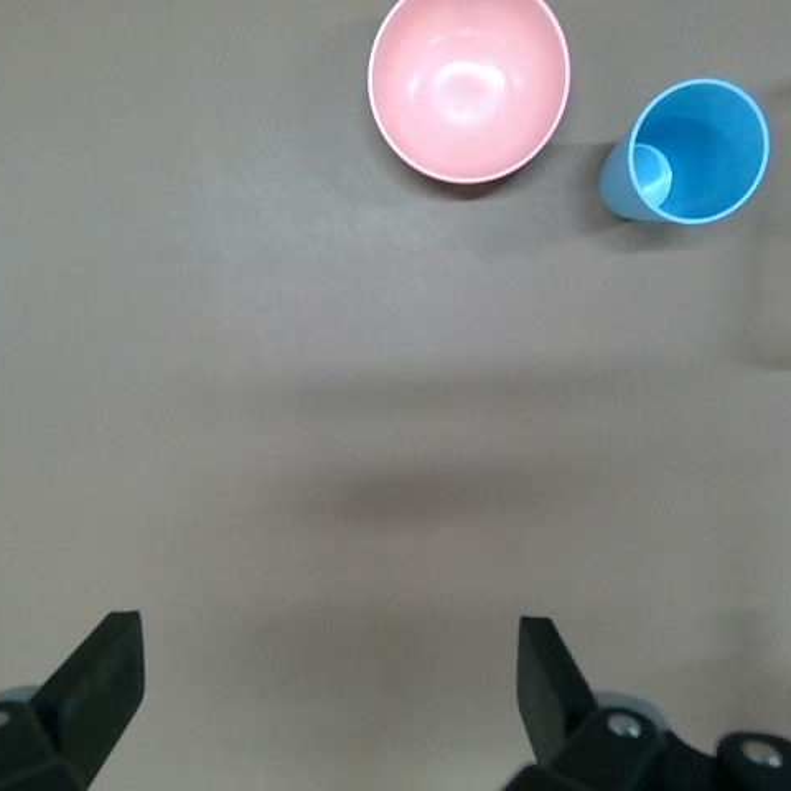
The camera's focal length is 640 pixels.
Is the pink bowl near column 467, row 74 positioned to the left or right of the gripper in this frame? right
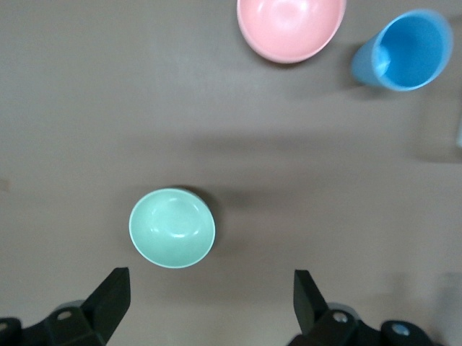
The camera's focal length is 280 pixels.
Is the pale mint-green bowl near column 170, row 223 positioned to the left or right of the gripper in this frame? left
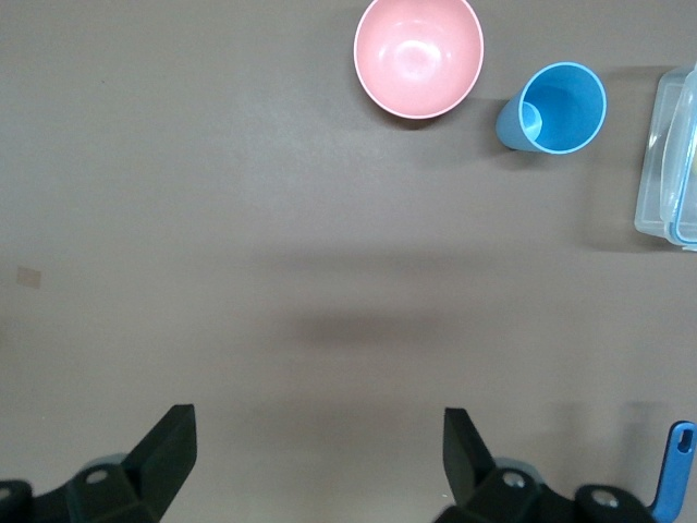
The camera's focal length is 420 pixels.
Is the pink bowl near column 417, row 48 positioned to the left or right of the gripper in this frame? right
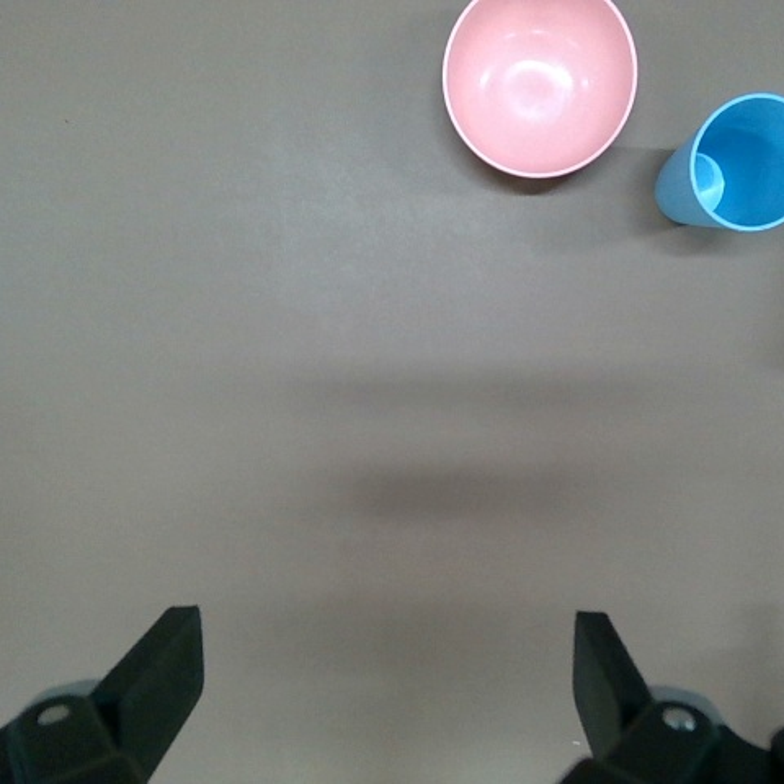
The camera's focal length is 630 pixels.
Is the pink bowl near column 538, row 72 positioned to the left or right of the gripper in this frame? right
